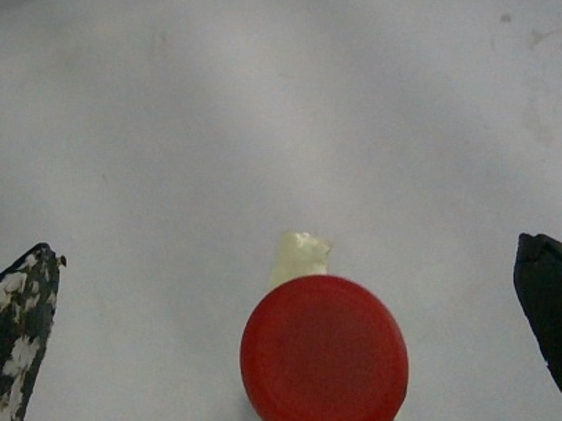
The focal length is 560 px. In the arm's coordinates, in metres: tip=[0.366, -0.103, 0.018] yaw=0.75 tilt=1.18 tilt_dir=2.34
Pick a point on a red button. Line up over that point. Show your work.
Red button: at (323, 357)
Going straight down, the gripper lands at: (286, 316)
Offset right in the picture ~ 0.007 m
Offset up in the picture ~ -0.010 m
Picture right, in the arm's axes = (cos(yaw), sin(yaw)) = (cos(0.75), sin(0.75)) = (0.732, 0.682)
Picture up, in the arm's axes = (-sin(yaw), cos(yaw)) = (-0.682, 0.732)
Move = offset right * picture right + offset up * picture up = 0.007 * (0.732, 0.682) + (-0.010) * (-0.682, 0.732) = (0.012, -0.003) m
New position = tip + move = (0.366, -0.103) + (0.012, -0.003) = (0.378, -0.106) m
Length of the move = sqrt(0.012**2 + (-0.003)**2) = 0.012 m
Lined up already (within 0.02 m)? 0.012 < 0.02, so yes
